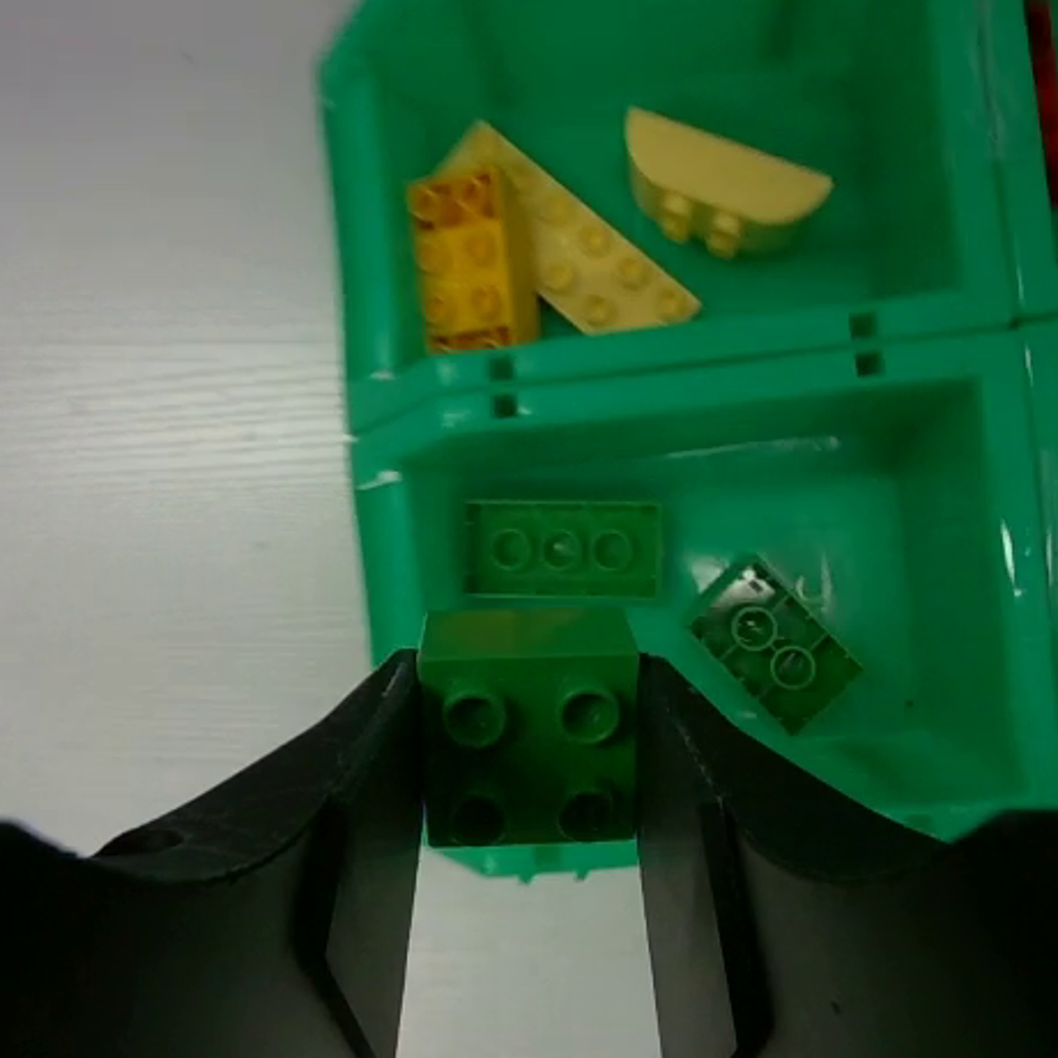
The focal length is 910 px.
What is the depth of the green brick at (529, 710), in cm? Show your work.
True span ≈ 3.4 cm
Edges: (527, 609), (532, 841)
Span in the image = √((532 - 527)² + (841 - 609)²) = 232 px
Distance from the camera = focal length × true span / span in the image = 910 × 3.4 / 232 = 13.3 cm
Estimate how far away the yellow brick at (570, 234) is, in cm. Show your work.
True span ≈ 2.7 cm
Edges: (535, 277), (590, 212)
Span in the image = √((590 - 535)² + (277 - 212)²) = 85 px
Distance from the camera = focal length × true span / span in the image = 910 × 2.7 / 85 = 28.9 cm
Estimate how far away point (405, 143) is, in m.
0.284
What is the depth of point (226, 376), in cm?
31.5
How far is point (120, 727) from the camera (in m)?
0.316
